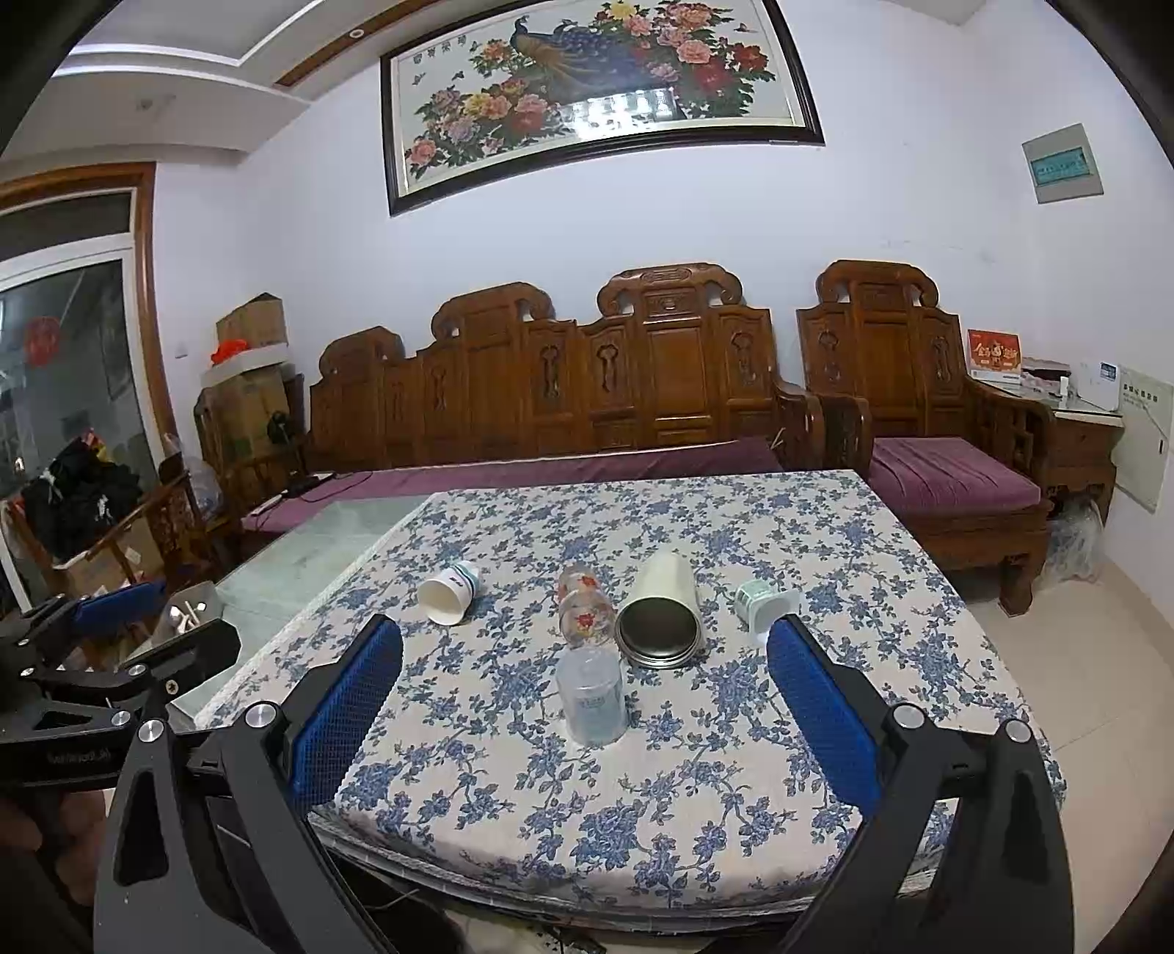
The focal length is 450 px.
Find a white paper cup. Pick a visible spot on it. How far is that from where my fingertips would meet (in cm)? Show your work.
Where the fingertips would meet: at (588, 619), depth ≈ 12.9 cm
White paper cup: at (446, 594), depth ≈ 56.5 cm
Forward = object depth - fingertip depth = 56.5 - 12.9 = 43.6 cm
Right of the fingertips ≈ -18.2 cm
Down from the fingertips ≈ 9.5 cm
Distance = √(forward² + right² + down²) = √(43.6² + (-18.2)² + 9.5²) = 48.2 cm
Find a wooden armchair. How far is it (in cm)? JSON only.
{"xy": [955, 452], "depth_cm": 108.6}
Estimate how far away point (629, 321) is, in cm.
154.4
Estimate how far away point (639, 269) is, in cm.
149.4
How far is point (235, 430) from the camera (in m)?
1.650
